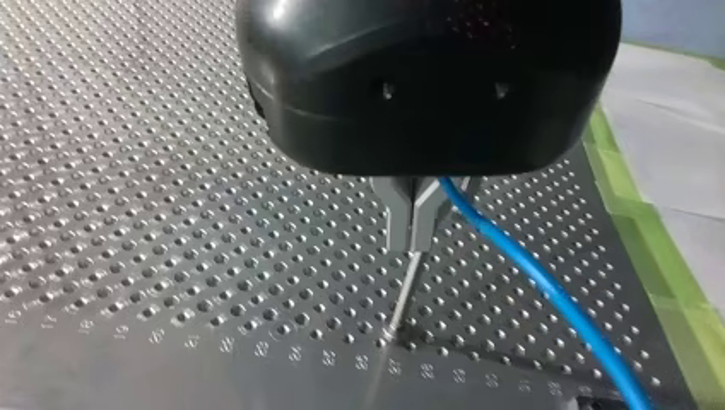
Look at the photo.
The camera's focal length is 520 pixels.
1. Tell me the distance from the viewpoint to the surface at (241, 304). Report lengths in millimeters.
Approximately 326 millimeters
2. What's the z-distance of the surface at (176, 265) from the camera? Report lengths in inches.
Approximately 13.4 inches
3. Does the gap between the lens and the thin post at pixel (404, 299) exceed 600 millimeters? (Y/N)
N
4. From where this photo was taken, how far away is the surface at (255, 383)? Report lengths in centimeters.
Approximately 29.0 centimeters
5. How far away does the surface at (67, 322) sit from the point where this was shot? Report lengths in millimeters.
Approximately 298 millimeters
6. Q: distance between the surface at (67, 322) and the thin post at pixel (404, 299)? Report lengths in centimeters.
Approximately 19.4 centimeters
